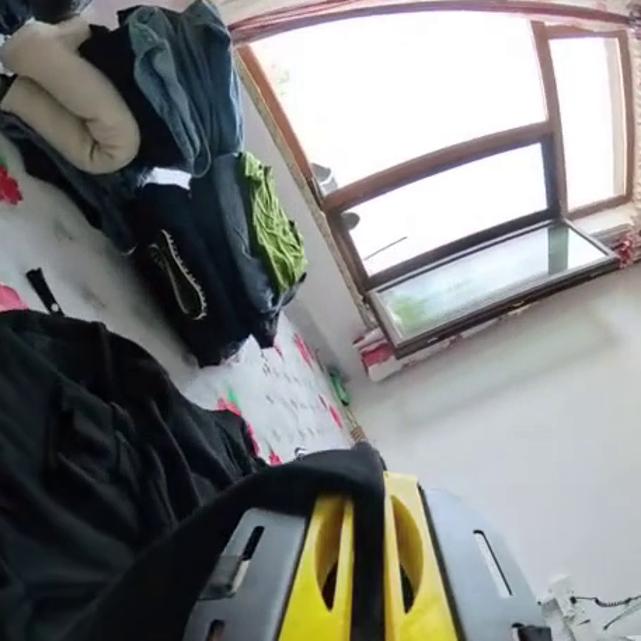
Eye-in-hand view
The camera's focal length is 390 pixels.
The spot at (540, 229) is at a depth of 3.05 meters.
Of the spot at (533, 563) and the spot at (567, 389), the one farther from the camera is the spot at (567, 389).
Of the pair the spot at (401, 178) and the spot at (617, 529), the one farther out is the spot at (401, 178).
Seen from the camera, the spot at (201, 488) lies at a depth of 0.52 meters.
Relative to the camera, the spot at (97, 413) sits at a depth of 0.46 meters.
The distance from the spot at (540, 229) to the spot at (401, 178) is 1.26 meters.
